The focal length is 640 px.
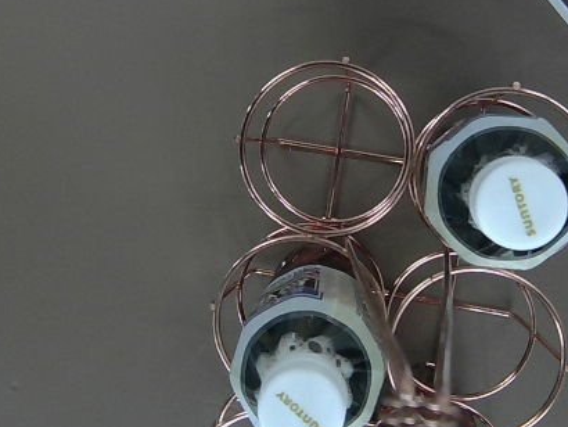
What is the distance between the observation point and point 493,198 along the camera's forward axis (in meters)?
0.231

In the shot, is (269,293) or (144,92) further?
(144,92)

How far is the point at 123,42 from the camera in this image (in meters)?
0.442

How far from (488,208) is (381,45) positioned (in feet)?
0.710

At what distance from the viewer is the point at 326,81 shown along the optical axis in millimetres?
426

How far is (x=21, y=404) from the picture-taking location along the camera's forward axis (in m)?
0.474

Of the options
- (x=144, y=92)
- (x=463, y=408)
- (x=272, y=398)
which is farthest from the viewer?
(x=144, y=92)

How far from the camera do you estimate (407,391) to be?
27.6 cm

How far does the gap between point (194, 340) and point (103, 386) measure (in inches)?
2.87

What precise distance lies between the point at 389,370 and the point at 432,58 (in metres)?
0.224

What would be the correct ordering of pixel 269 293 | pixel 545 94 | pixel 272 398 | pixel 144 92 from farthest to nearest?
pixel 144 92 > pixel 545 94 > pixel 269 293 > pixel 272 398

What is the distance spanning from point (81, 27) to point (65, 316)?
20.1 centimetres

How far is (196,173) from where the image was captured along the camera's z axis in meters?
0.443

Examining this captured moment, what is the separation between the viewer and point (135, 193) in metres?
0.450

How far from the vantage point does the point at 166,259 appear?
17.76 inches

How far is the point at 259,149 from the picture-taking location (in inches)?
16.99

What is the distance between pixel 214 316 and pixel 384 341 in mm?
190

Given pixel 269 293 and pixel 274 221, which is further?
pixel 274 221

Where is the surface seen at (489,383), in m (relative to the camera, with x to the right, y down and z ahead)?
(0.136, 0.112, 0.427)

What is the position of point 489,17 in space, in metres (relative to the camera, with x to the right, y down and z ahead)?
(0.134, -0.128, 0.406)

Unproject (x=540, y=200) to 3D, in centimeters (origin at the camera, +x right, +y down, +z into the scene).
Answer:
(9.3, -0.5, 22.7)

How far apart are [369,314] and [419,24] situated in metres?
0.216

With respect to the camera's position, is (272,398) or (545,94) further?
(545,94)
